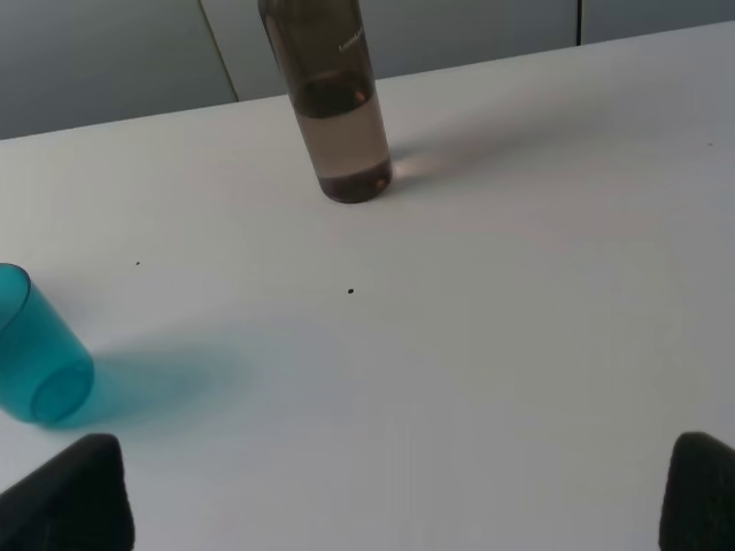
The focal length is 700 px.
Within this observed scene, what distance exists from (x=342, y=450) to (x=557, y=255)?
0.206 m

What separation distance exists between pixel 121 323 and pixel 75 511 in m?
0.453

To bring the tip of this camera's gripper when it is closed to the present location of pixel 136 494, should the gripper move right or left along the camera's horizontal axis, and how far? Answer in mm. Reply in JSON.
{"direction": "left", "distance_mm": 146}

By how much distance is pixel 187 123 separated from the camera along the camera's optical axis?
70.1 centimetres

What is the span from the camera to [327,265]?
20.91 inches

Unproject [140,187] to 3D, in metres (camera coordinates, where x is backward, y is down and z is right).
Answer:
(-0.644, -0.082, -0.210)

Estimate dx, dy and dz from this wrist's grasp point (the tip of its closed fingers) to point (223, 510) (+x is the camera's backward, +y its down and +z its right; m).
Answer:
(-0.296, 0.108, -0.089)

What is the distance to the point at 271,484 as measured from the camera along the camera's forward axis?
421 mm

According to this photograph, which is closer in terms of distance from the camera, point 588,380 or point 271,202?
point 588,380

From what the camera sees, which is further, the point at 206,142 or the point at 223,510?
the point at 206,142

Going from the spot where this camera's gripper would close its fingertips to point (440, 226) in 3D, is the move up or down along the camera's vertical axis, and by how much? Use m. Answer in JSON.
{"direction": "up", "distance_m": 0.069}

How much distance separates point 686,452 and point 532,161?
0.484 meters

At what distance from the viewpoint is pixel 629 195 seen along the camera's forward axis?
1.725 feet

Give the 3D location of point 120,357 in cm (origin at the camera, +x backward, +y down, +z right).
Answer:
(-50.8, 5.8, -18.0)

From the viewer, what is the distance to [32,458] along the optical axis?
0.462 meters

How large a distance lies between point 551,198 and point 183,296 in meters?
0.293

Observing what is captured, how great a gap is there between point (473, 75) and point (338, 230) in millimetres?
228

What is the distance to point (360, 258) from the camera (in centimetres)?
53.0

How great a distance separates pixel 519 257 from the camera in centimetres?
50.3

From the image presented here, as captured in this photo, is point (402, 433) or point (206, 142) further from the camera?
point (206, 142)

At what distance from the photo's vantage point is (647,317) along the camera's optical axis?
0.453 metres

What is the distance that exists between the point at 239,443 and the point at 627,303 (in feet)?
0.876

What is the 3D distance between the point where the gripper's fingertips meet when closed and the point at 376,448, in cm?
31.3

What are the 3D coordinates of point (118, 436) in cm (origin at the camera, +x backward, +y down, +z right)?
(-46.2, 10.5, -16.4)

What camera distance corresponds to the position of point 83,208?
0.639m
